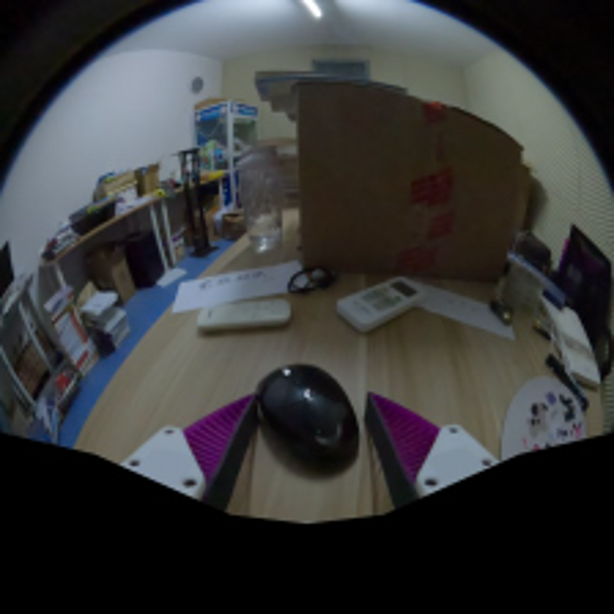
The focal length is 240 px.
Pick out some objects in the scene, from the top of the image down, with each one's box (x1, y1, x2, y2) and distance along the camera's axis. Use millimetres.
1. cardboard box: [296, 82, 526, 282], 300 mm
2. white shelving unit: [195, 101, 258, 211], 2488 mm
3. clear plastic bottle: [238, 145, 285, 252], 415 mm
4. cardboard box: [134, 164, 159, 197], 1703 mm
5. cardboard box: [222, 214, 247, 241], 2481 mm
6. cardboard box: [85, 244, 134, 304], 1409 mm
7. white paper sheet: [173, 260, 302, 312], 364 mm
8. black cable: [288, 266, 337, 293], 362 mm
9. white remote control: [337, 277, 425, 332], 301 mm
10. white paper sheet: [411, 280, 515, 340], 310 mm
11. white remote control: [197, 299, 291, 332], 298 mm
12. black computer mouse: [255, 365, 359, 466], 161 mm

